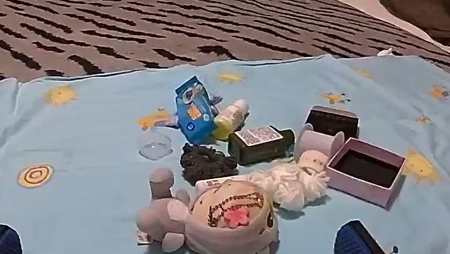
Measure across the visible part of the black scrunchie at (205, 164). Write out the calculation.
Real size ≈ 5.3 cm
Opposite edges: (181, 167), (227, 155)
Size in pixels = √((227 − 181)² + (167 − 155)²) = 48 px
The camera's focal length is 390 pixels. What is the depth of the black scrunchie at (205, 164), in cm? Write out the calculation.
Distance = focal length × real size / size in pixels = 390 × 5.3 / 48 = 43.1 cm
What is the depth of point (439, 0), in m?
1.125
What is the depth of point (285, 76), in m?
0.678
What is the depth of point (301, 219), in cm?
35.6
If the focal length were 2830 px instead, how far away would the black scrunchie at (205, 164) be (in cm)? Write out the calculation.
Distance = focal length × real size / size in pixels = 2830 × 5.3 / 48 = 312.5 cm
